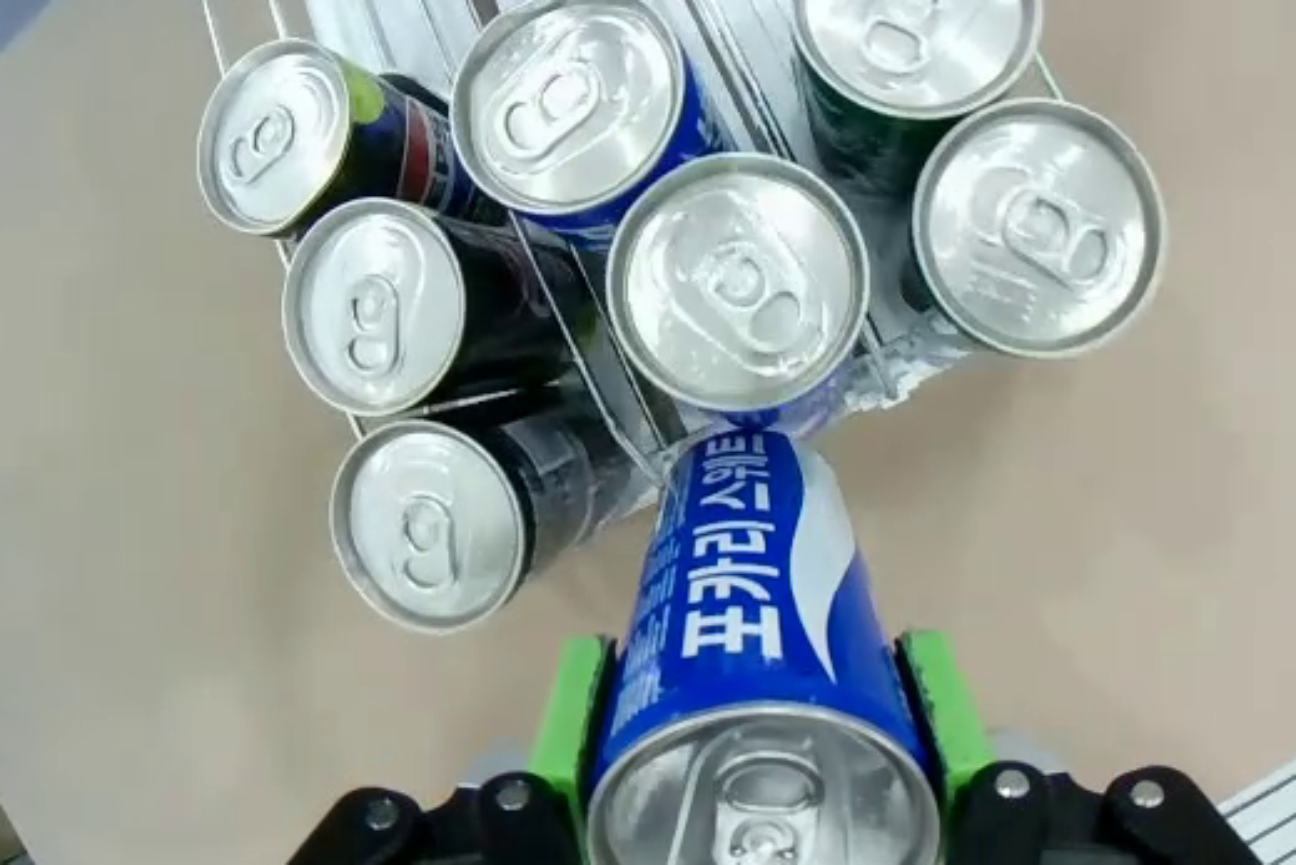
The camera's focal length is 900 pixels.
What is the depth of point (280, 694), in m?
0.347
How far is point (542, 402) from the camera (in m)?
0.259
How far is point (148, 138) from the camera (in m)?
0.334
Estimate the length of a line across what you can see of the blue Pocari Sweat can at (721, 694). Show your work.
Actual span ≈ 4.1 cm
Edge pixels: (614, 694), (903, 694)
Span in the image = 903 - 614 = 289 px
